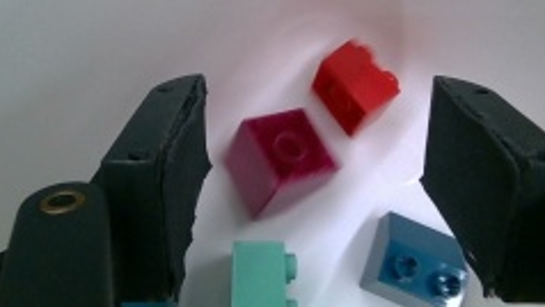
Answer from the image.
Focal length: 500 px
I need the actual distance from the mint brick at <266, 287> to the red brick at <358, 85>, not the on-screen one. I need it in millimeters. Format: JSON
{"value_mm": 93}
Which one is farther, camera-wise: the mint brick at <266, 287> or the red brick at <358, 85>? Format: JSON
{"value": "red brick"}
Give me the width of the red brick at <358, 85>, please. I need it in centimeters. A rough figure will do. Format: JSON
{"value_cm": 3}
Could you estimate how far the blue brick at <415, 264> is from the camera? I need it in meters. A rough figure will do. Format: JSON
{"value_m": 0.18}
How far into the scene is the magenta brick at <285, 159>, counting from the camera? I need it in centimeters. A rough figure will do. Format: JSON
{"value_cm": 19}
